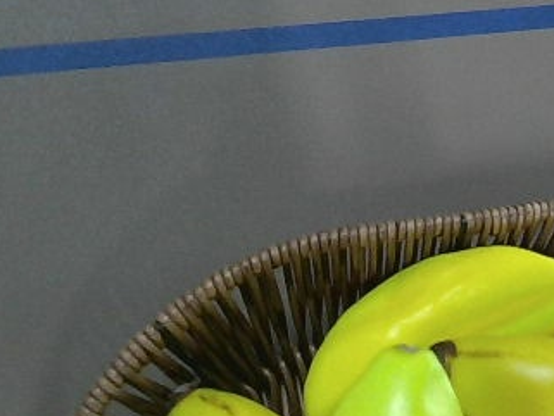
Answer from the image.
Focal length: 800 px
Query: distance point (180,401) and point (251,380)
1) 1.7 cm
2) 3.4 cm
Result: 2
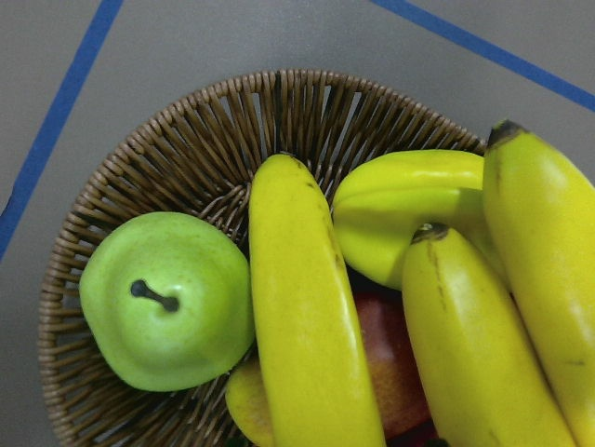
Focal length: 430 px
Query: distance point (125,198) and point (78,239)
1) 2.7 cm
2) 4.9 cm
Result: 1
